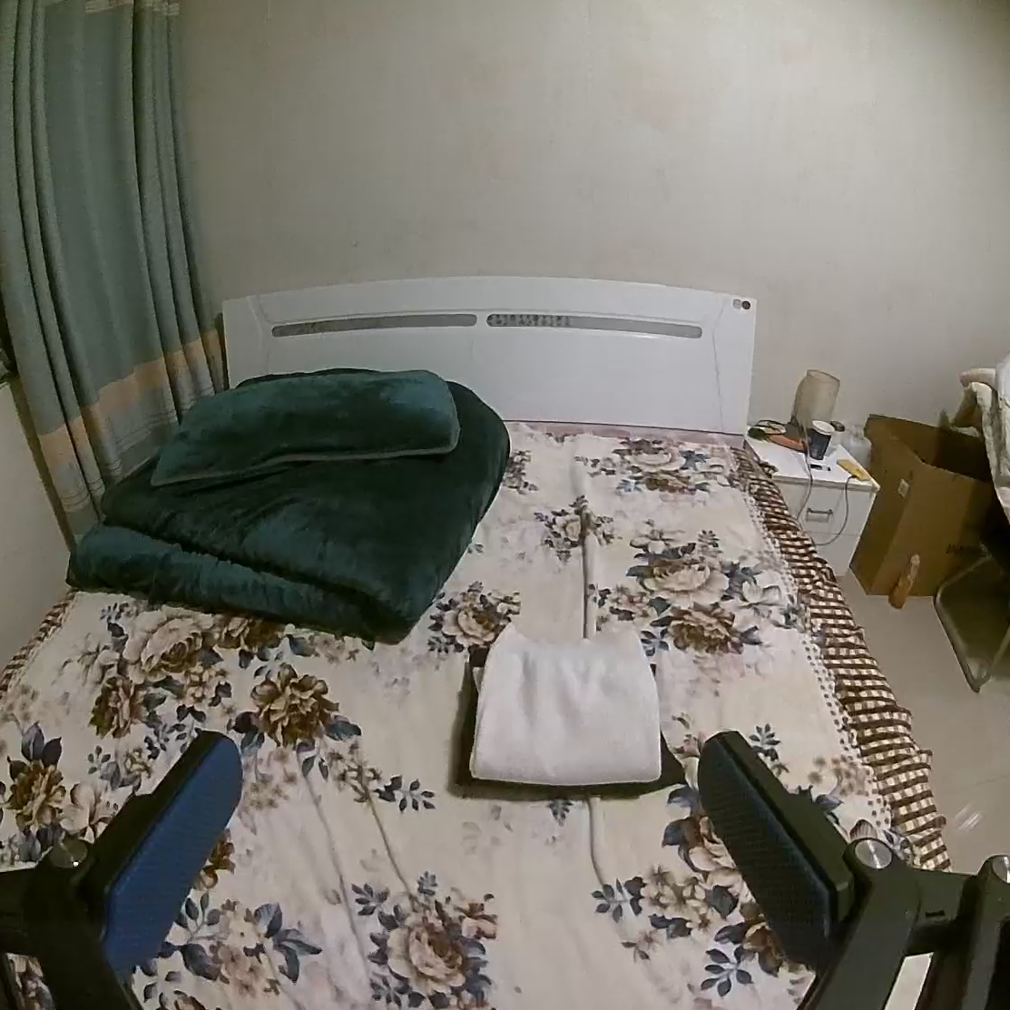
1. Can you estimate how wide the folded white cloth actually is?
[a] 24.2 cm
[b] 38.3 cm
[a] 24.2 cm
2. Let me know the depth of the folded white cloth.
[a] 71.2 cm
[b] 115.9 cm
[a] 71.2 cm
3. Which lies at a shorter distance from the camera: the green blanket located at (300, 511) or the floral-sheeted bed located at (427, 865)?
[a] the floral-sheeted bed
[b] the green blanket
[a] the floral-sheeted bed
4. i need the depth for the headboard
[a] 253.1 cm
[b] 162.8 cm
[b] 162.8 cm
